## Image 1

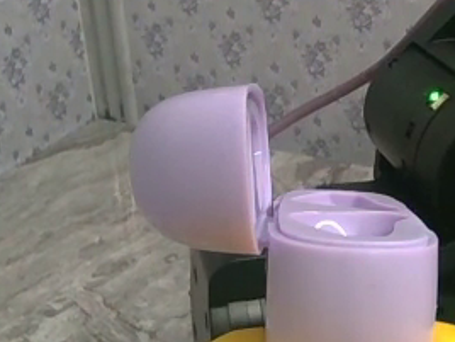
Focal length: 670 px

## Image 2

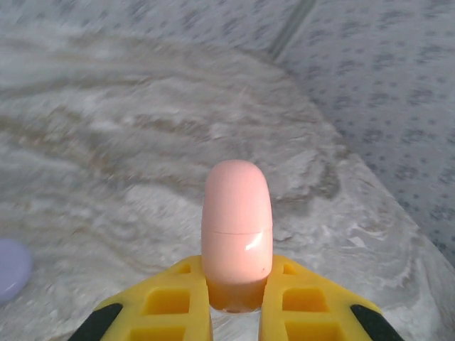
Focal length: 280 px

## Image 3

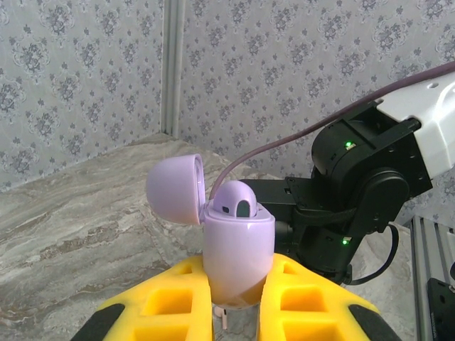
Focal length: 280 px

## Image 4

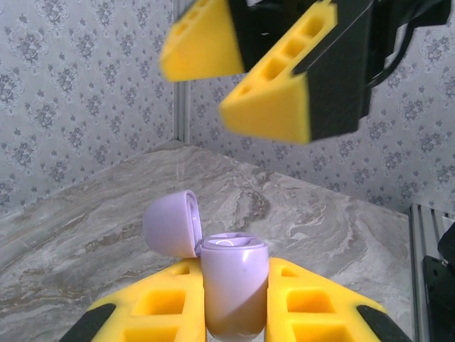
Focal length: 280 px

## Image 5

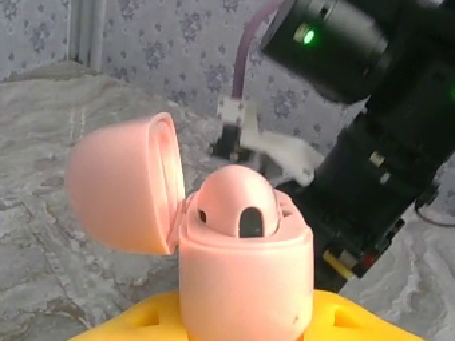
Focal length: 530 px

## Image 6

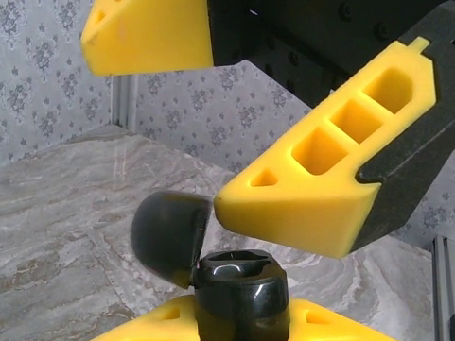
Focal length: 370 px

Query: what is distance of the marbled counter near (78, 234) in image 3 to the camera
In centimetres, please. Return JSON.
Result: {"result_cm": 45.3}
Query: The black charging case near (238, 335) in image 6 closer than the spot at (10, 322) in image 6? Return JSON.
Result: {"result": true}
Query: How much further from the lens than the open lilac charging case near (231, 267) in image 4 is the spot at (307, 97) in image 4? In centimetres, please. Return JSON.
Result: {"result_cm": 3.3}
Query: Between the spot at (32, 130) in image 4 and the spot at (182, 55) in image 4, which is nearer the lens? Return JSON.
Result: {"result": "spot at (182, 55) in image 4"}
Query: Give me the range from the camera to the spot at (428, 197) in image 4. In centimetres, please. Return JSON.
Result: {"result_cm": 66.6}
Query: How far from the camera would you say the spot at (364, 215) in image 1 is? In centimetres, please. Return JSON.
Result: {"result_cm": 7.8}
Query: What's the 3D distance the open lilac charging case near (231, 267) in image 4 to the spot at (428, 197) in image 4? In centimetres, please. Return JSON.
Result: {"result_cm": 77.2}
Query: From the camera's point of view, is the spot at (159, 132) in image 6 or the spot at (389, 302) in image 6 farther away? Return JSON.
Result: {"result": "spot at (159, 132) in image 6"}
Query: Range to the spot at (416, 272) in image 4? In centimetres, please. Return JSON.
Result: {"result_cm": 48.7}
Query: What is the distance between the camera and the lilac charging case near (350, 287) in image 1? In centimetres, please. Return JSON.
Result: {"result_cm": 7.1}
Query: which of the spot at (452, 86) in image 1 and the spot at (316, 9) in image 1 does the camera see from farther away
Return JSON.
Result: {"result": "spot at (316, 9) in image 1"}
